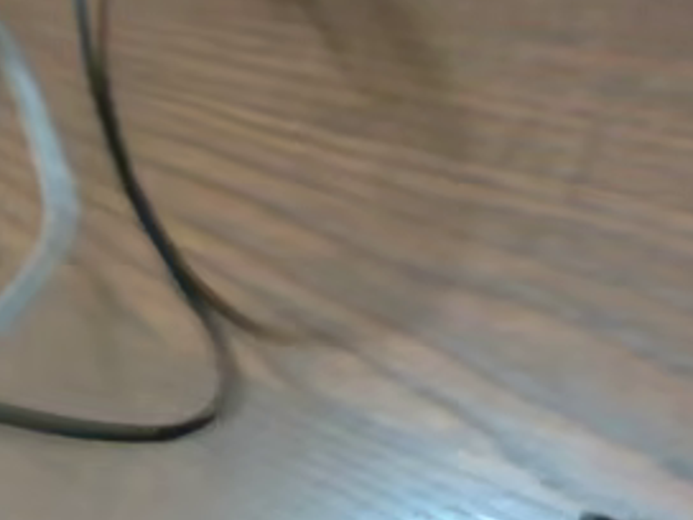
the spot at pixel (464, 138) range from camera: 263 mm
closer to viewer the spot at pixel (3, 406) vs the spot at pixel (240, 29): The spot at pixel (240, 29)
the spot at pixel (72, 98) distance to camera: 353 mm
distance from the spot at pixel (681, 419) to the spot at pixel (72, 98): 268 mm
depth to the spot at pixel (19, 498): 351 mm
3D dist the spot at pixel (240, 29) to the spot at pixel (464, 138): 101 mm
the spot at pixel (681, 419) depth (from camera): 225 mm
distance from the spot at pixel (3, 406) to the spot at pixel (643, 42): 295 mm
